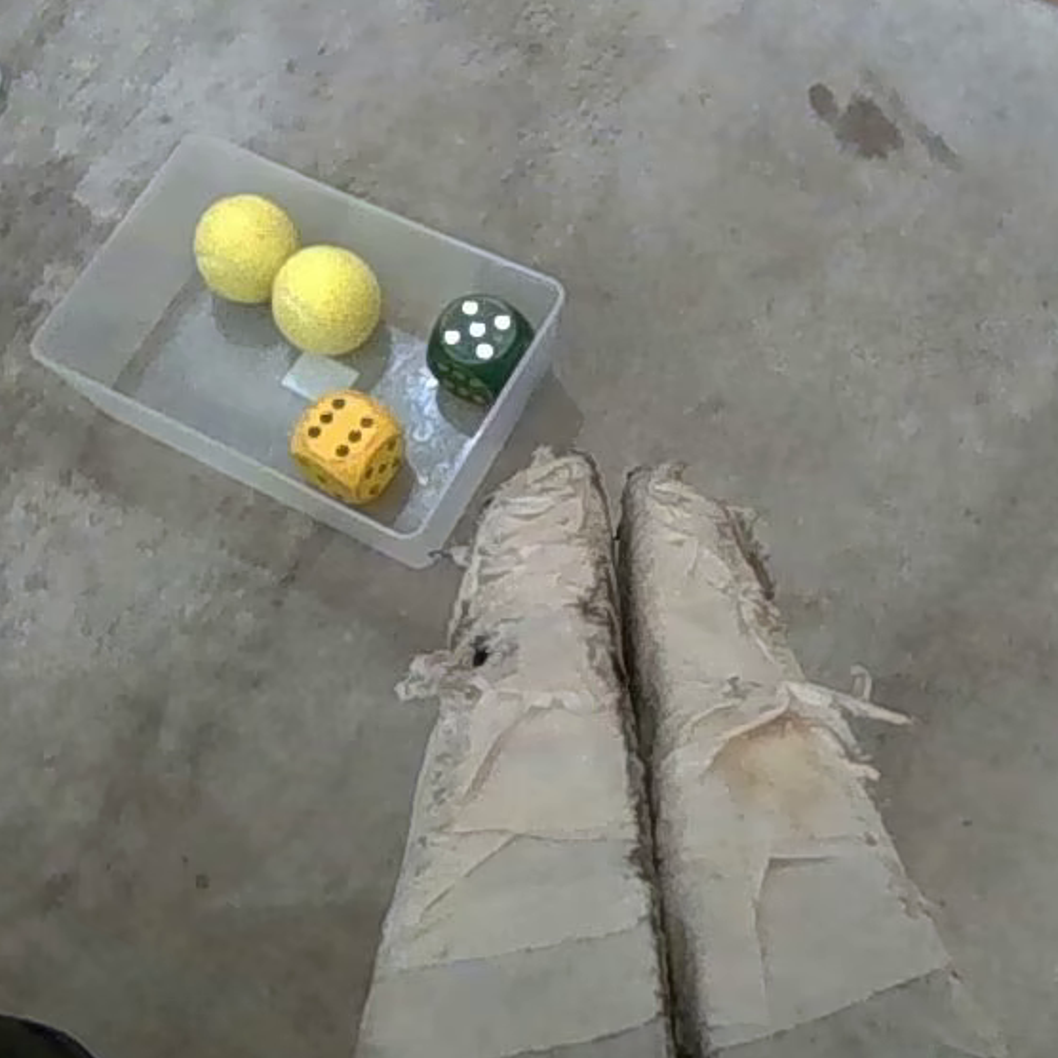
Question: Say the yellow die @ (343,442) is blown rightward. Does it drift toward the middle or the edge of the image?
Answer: The middle.

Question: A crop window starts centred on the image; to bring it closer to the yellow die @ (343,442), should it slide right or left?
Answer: Left.

